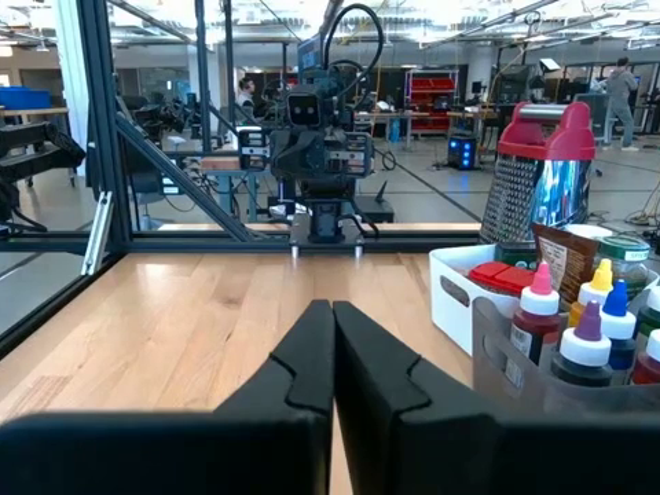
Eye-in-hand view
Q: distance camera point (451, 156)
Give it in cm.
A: 510.5
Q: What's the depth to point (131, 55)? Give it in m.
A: 4.070
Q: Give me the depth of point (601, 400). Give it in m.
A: 0.292
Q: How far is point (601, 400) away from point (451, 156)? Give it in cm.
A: 507.9
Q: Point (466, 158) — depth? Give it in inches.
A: 197.7
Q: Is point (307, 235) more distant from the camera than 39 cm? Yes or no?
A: yes
